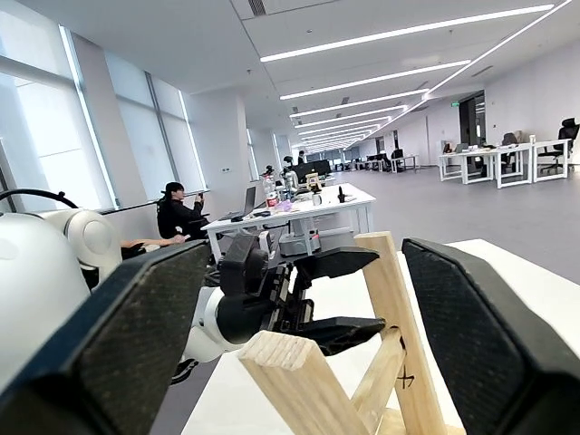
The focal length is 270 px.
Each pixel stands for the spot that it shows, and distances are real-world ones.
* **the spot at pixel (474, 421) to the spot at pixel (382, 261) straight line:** 19.5 centimeters
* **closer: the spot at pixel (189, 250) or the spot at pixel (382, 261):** the spot at pixel (189, 250)
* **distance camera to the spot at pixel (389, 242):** 25.4 centimeters
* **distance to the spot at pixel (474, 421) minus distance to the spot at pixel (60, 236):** -19.4 centimeters
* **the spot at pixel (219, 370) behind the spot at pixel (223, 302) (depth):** 22.5 centimeters
